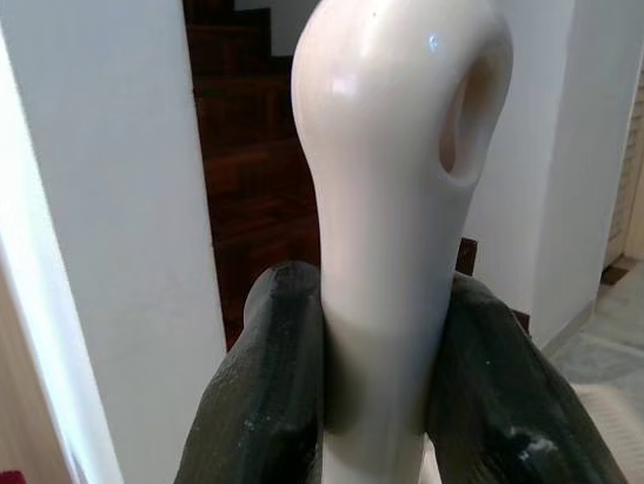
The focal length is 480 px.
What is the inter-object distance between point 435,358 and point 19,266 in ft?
2.267

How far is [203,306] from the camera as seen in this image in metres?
0.525

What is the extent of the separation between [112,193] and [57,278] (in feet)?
0.327

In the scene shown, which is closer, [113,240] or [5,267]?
[113,240]

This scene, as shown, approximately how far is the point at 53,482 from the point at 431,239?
1149mm

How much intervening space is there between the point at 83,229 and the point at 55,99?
0.106 metres

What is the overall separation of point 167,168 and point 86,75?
0.101 m

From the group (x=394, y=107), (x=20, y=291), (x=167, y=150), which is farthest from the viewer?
(x=20, y=291)

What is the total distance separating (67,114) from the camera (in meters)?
0.387

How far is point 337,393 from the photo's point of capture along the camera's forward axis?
78 millimetres

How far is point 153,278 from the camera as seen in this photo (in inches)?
18.74

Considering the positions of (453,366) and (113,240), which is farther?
(113,240)

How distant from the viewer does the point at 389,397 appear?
75 millimetres

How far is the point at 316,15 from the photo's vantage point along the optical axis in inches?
2.56

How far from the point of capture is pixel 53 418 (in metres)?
0.906

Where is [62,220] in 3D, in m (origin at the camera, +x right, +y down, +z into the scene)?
(-0.214, -0.018, 0.406)

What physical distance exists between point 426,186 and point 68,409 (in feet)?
2.514

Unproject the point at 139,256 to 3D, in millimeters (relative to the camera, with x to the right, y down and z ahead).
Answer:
(-172, 13, 461)

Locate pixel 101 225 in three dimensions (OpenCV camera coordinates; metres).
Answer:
(-0.192, -0.014, 0.429)

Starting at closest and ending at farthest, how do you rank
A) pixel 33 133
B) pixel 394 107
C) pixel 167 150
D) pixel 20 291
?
pixel 394 107
pixel 33 133
pixel 167 150
pixel 20 291

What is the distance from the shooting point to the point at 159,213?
0.462 metres

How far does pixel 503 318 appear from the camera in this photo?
0.068 metres
